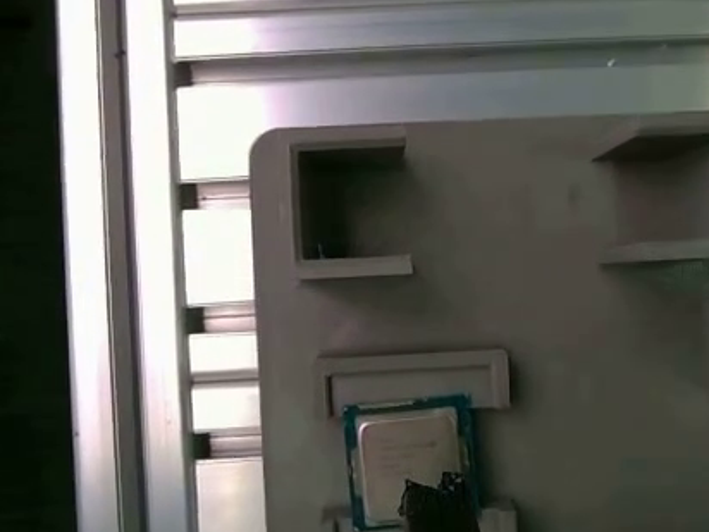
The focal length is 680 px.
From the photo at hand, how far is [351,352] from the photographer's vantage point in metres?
0.21

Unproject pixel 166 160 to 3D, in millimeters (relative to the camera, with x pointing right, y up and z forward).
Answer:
(-61, 34, 223)

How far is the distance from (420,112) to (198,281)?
90 millimetres

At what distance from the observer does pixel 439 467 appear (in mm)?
199

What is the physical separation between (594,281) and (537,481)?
0.07 metres

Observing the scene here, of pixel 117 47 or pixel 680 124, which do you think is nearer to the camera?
pixel 680 124

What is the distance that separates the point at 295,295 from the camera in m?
0.21

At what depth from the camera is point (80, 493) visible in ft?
0.73

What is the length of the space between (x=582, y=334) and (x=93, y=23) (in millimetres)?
187

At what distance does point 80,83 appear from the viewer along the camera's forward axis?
22.4 cm

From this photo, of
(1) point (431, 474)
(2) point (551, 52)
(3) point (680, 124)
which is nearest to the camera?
(3) point (680, 124)

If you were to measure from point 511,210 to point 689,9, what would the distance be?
0.09 m

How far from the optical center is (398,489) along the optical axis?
0.652 feet

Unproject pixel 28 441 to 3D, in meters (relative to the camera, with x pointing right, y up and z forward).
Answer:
(-0.502, -0.271, 1.087)

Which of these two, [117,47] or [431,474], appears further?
[117,47]

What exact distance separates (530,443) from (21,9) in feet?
3.80

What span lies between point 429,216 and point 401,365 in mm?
48

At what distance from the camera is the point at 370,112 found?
22.1 cm

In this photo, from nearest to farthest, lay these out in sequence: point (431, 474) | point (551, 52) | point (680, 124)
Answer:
1. point (680, 124)
2. point (431, 474)
3. point (551, 52)

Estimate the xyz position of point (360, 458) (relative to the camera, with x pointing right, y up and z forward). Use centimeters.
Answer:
(0.2, -5.6, 20.0)

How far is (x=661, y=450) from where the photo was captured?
21.0 cm

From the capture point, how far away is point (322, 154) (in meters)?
0.18
